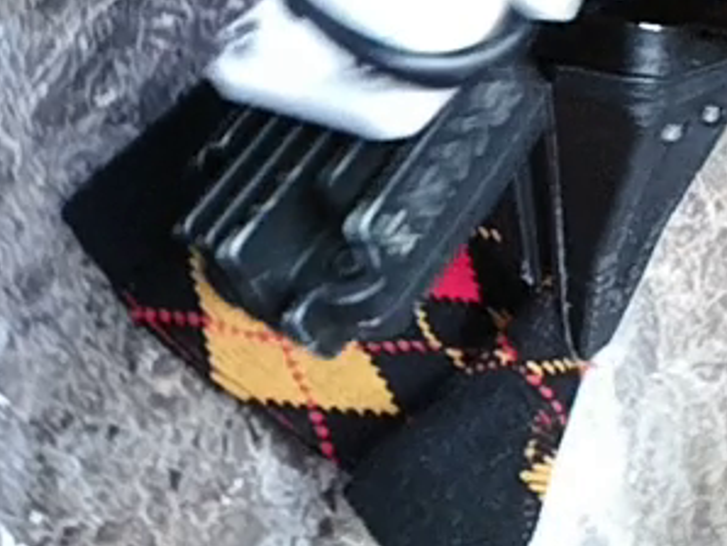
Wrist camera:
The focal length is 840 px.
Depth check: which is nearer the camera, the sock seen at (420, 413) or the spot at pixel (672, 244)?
sock seen at (420, 413)
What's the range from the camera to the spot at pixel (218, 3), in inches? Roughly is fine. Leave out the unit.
9
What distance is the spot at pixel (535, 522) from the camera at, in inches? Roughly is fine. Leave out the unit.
7
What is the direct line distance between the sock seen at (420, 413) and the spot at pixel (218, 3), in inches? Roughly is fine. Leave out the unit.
5
